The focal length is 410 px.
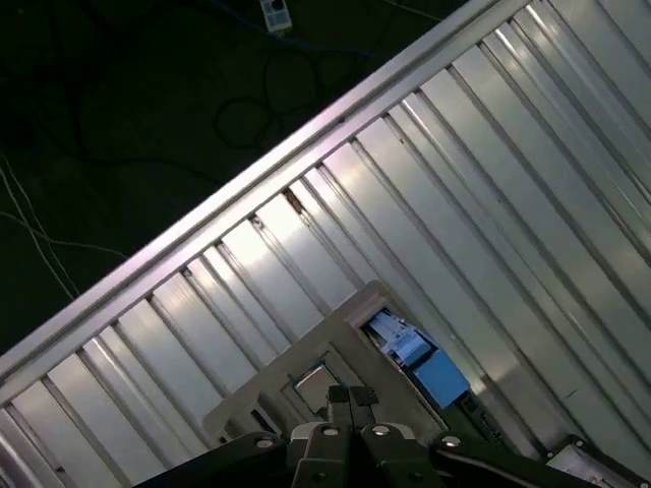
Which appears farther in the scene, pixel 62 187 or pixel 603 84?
pixel 62 187

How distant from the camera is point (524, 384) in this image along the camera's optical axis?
1.252ft

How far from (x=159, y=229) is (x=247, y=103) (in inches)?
18.14

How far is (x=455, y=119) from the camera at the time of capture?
0.391 m

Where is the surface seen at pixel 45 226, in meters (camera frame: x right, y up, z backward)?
(-0.820, 0.066, -1.179)

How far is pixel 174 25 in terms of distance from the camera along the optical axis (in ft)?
3.973

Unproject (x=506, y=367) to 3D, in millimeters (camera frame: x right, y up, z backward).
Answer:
(174, -113, -382)

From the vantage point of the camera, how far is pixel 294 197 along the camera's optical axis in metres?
0.384

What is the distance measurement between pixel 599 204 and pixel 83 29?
1.415 metres

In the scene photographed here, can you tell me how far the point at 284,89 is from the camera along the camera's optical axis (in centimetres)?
122.2

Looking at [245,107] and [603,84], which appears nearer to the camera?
[603,84]

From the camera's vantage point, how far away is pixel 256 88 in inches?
47.96

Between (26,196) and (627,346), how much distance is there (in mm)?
1436

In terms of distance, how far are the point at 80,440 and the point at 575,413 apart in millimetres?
463

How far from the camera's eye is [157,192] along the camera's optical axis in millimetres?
1192

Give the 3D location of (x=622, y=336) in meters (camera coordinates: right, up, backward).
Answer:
(0.290, -0.085, -0.387)

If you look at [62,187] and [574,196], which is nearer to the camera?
[574,196]

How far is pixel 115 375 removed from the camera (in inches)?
14.51

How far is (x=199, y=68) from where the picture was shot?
47.70 inches

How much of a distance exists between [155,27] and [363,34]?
2.082 ft

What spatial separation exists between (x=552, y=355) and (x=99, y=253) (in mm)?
1189
